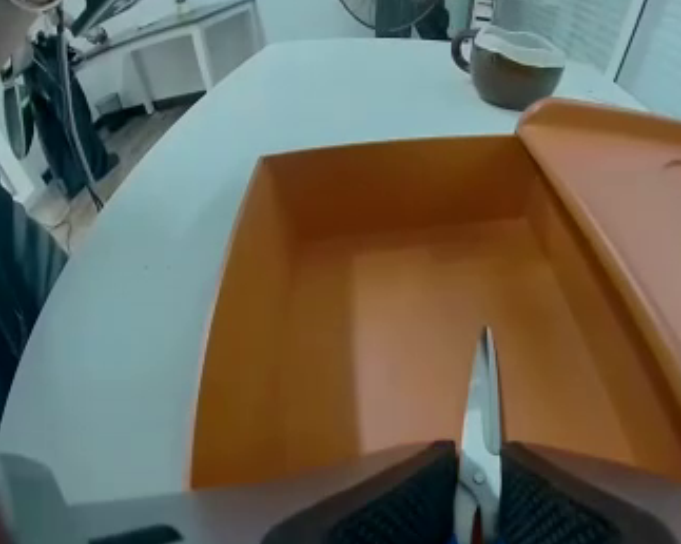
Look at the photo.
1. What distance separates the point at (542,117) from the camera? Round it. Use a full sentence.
The point at (542,117) sits 12 centimeters from the camera.
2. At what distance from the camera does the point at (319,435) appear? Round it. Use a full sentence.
The point at (319,435) lies at roughly 12 centimeters from the camera.
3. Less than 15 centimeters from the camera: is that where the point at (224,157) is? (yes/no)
No.
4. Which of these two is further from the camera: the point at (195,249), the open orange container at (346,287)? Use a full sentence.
From the camera's viewpoint, the farther of the point at (195,249) and the open orange container at (346,287) is the point at (195,249).
